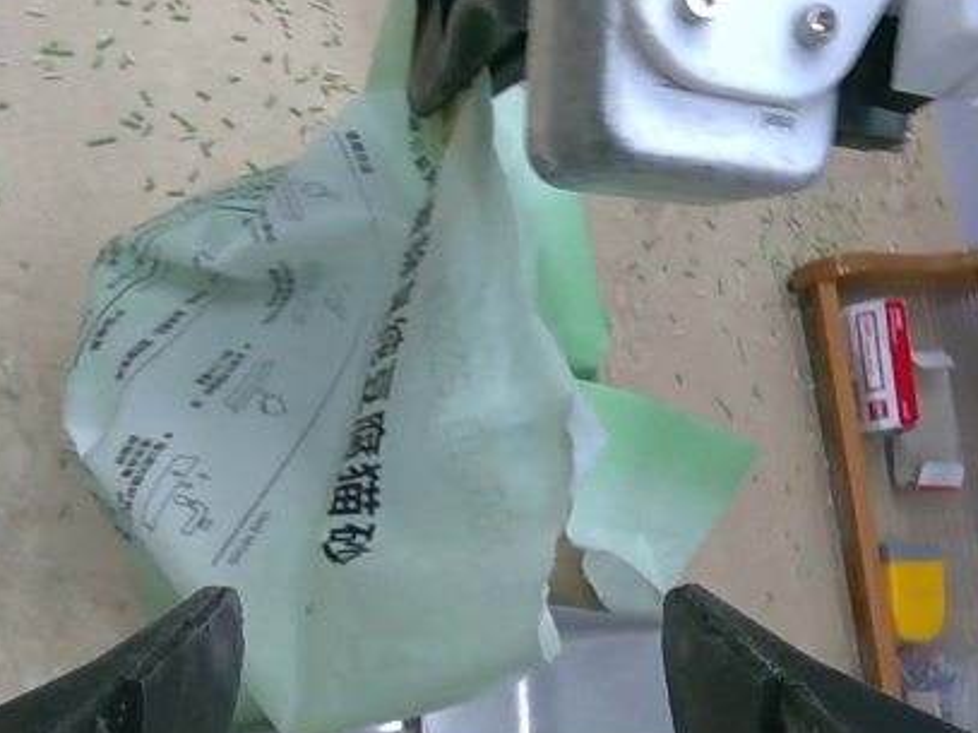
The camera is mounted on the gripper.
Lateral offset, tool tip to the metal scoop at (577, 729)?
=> Right by 5.2 centimeters
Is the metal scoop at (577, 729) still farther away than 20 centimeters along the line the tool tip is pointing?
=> No
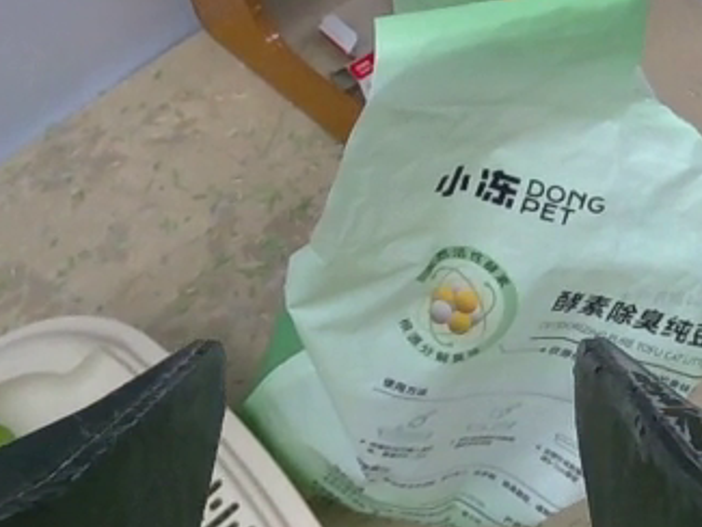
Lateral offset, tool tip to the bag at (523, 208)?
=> Right by 3.9 centimeters
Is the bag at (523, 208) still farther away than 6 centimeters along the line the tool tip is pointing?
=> Yes
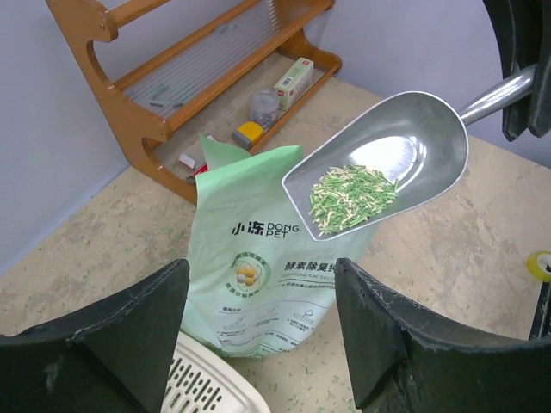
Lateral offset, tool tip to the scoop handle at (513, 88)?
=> Right by 18.2 centimeters
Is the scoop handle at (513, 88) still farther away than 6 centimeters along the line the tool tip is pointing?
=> Yes
